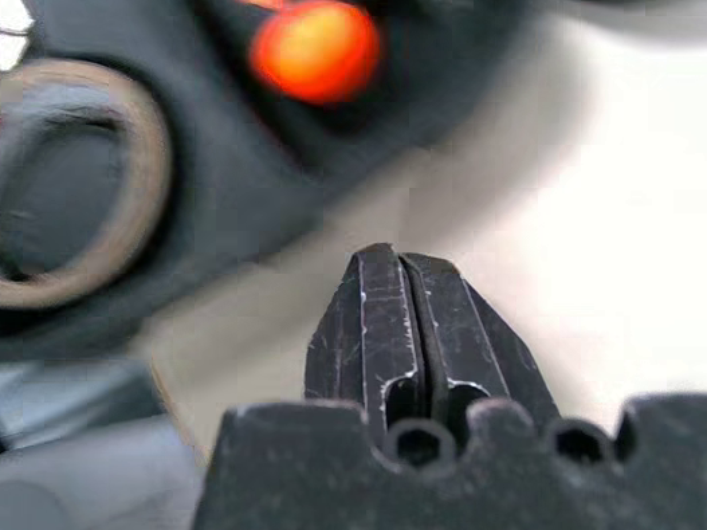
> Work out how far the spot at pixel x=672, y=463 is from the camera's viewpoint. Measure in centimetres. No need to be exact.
5 centimetres
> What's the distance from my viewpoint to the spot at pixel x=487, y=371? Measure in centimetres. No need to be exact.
6 centimetres
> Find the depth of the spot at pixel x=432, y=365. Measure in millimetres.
66 millimetres
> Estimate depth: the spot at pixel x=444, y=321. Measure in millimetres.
71 millimetres
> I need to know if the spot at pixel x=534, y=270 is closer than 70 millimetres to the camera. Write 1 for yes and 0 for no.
0
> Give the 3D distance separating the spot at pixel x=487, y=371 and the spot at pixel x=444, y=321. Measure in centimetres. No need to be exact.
1 centimetre
